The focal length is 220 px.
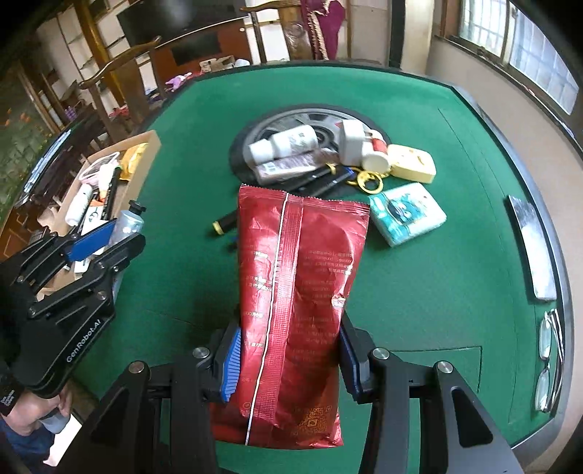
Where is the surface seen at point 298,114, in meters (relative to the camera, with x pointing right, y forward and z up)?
(0.017, 0.324, 0.230)

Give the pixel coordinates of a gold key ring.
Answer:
(368,181)

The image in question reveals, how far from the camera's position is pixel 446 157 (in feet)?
0.840

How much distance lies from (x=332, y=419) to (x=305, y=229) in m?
0.100

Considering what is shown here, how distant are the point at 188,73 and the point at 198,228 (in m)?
2.465

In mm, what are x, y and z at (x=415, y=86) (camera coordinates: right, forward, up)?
(323, 382, 422)

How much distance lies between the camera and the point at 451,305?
0.169m

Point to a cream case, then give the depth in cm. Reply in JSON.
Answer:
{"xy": [414, 162], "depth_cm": 22.8}

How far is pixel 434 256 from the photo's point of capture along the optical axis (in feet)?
0.634

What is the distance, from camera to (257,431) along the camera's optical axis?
8.1cm

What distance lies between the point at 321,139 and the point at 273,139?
0.079 metres

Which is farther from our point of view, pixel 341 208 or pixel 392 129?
pixel 392 129

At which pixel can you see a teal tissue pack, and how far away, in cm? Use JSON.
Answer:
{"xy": [406, 213], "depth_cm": 19.6}

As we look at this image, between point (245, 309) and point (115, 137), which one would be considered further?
point (115, 137)

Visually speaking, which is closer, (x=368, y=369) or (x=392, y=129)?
(x=368, y=369)

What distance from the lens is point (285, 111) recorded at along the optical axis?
0.334 meters

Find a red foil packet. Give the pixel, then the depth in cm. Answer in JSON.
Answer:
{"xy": [299, 292], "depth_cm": 10.7}

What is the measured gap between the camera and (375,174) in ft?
0.779

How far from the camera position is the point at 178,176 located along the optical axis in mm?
291

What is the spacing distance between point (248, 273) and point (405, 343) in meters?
0.149

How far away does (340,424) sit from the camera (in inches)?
5.46
